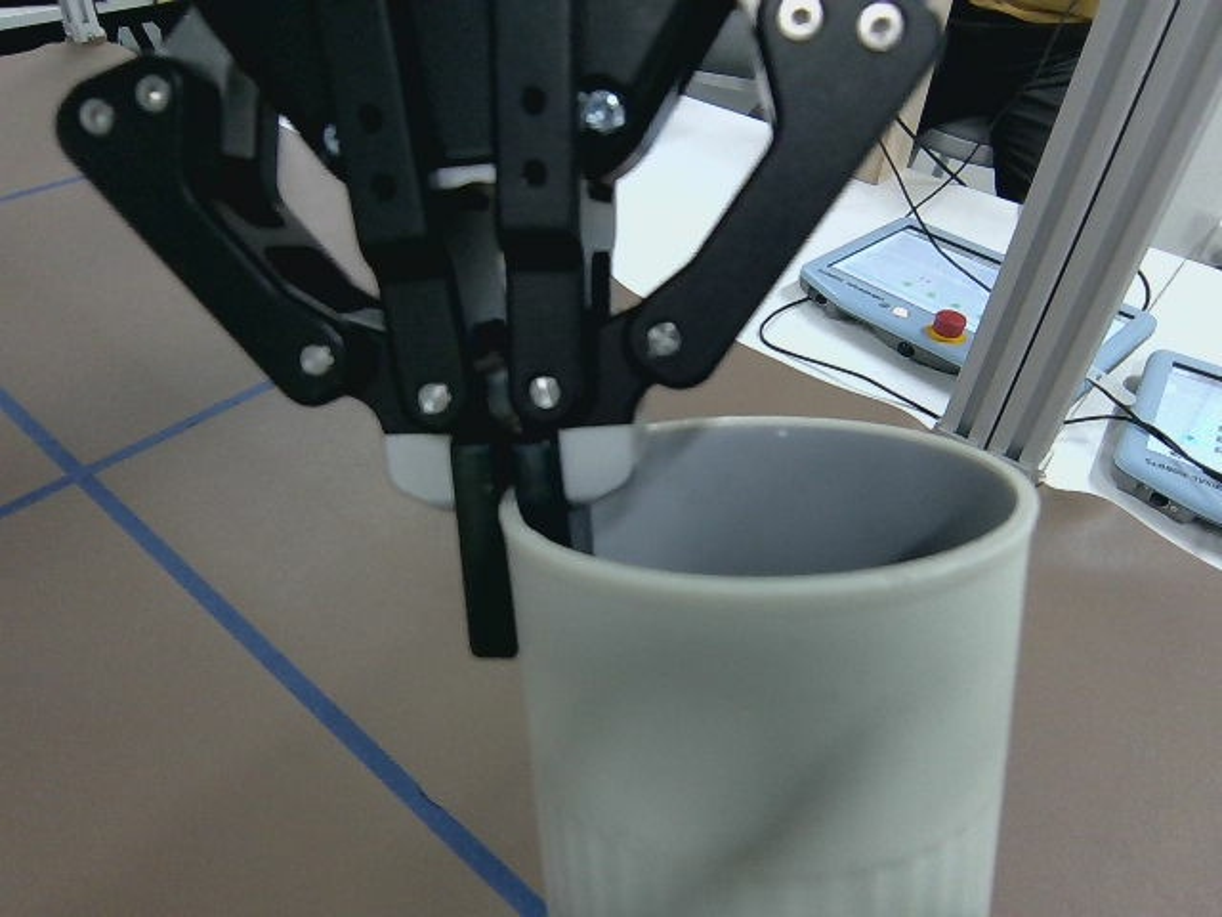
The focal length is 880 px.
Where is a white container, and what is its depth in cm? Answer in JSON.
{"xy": [770, 673], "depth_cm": 11.2}
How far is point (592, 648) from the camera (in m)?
0.123
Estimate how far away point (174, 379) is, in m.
0.595
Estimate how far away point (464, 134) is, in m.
0.128
